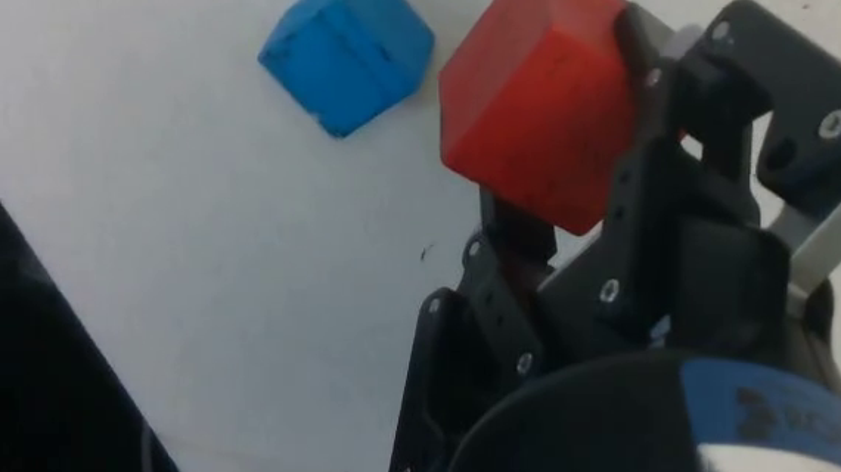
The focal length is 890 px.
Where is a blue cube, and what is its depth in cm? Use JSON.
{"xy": [347, 43], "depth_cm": 36.5}
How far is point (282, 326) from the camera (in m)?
0.540
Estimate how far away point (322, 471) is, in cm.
62.3
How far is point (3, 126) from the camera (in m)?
0.471
